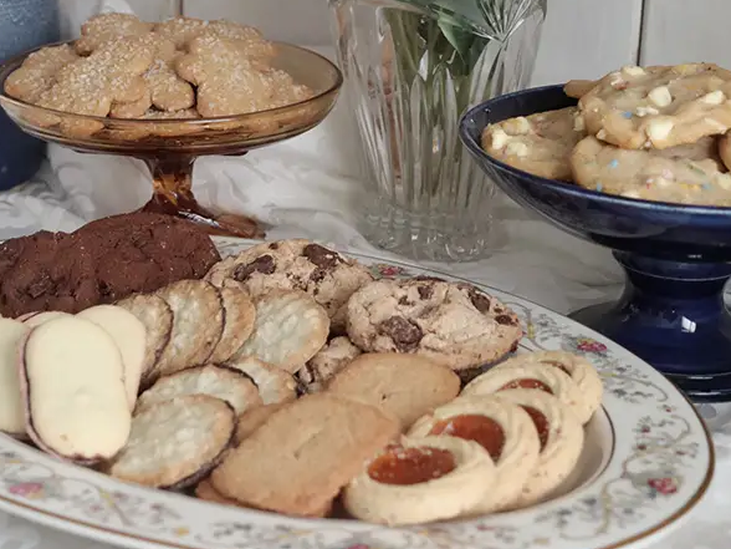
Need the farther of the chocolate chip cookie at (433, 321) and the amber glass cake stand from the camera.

amber glass cake stand

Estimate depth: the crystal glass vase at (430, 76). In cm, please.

103.0

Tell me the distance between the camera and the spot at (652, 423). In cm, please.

81.0

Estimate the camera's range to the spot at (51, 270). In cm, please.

91.0

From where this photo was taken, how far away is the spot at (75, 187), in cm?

115.6

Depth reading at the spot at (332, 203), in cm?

111.7

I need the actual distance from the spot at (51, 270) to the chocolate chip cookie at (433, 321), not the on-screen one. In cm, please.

18.3

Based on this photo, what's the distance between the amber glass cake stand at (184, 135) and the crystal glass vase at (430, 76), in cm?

13.5

